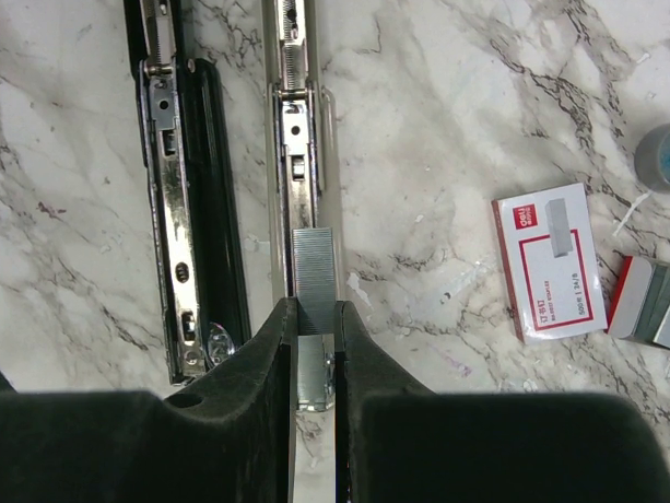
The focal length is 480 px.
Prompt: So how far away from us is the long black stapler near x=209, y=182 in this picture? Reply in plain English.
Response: It's about 217 millimetres away.

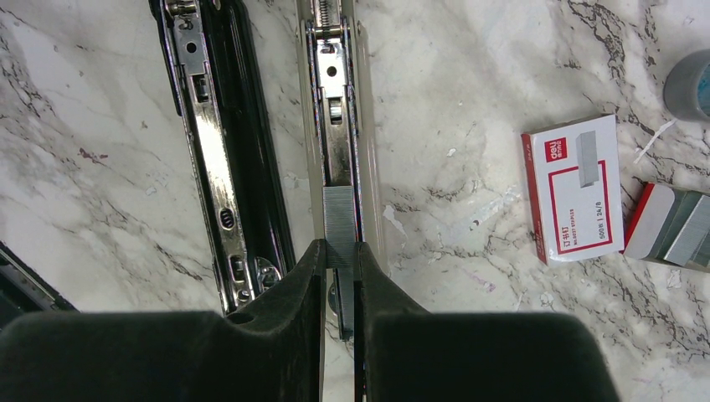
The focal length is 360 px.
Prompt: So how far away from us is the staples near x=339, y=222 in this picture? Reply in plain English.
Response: It's about 154 millimetres away.

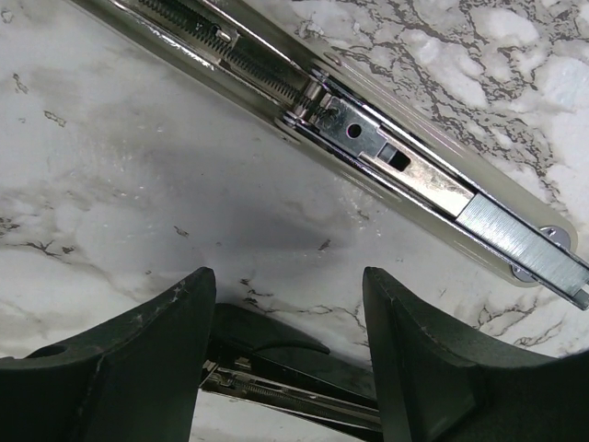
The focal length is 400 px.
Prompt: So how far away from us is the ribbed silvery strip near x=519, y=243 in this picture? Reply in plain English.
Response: It's about 139 millimetres away.

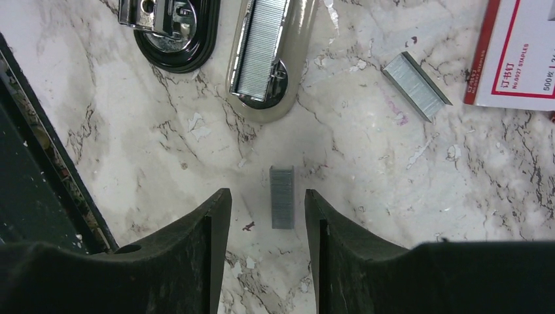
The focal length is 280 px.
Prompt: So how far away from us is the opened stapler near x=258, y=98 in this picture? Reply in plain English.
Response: It's about 121 millimetres away.

